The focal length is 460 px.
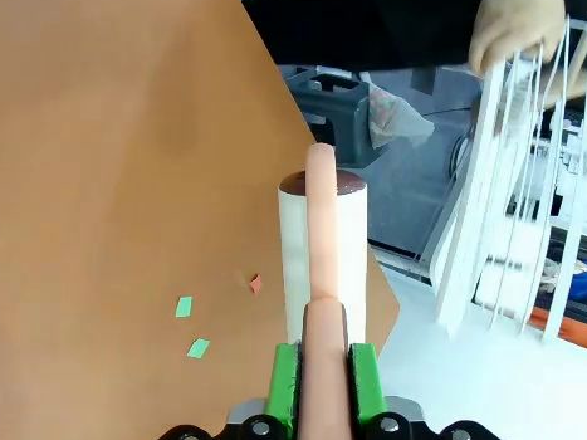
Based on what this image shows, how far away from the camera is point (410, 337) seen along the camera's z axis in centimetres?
176.2

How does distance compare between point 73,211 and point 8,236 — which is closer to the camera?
point 8,236

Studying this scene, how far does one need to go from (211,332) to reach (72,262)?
22.4cm

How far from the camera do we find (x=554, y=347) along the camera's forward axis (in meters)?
1.53

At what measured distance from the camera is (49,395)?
376mm

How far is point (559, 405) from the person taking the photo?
4.633ft

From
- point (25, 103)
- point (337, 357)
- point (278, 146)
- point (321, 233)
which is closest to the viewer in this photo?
point (337, 357)

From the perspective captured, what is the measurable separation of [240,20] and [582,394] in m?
1.72

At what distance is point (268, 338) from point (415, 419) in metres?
0.57

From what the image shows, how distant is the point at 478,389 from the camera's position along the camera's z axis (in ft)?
5.12

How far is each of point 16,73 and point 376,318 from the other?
33.45 inches

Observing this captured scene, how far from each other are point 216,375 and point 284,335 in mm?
144

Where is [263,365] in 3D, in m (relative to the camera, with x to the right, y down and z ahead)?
(-0.047, 0.217, 0.661)

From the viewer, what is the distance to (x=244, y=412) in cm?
11.2

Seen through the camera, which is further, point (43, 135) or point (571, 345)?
point (571, 345)

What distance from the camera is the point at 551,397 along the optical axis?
4.716 feet

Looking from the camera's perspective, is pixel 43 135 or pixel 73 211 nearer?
pixel 43 135

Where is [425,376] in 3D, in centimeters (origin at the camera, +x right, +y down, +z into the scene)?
(51.3, 61.0, 165.8)

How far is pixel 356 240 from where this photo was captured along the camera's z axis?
0.18 meters

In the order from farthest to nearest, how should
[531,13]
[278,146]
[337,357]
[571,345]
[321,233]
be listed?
1. [571,345]
2. [278,146]
3. [531,13]
4. [321,233]
5. [337,357]

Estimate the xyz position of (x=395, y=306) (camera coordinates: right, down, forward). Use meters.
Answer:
(0.241, 0.203, 1.049)

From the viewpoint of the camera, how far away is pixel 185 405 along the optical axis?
53.8 centimetres

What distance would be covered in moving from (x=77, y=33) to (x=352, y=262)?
0.30 m
